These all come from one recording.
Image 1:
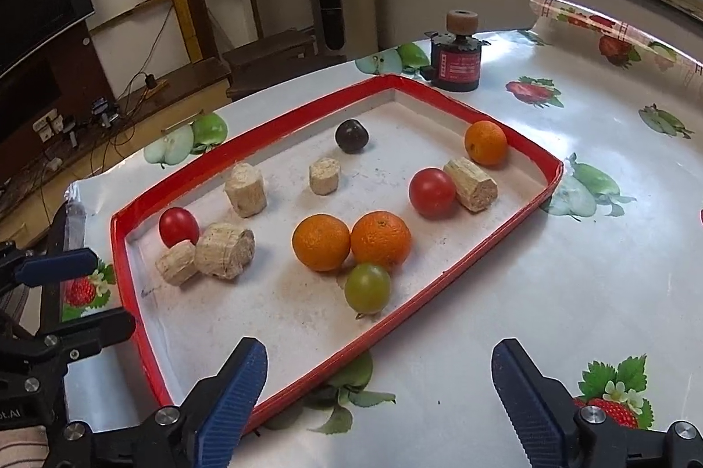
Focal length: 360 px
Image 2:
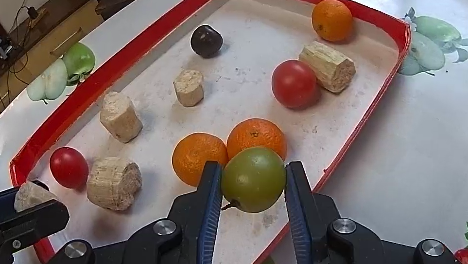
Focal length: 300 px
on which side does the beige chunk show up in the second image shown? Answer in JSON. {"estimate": "right"}
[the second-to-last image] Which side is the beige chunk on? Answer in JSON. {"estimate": "right"}
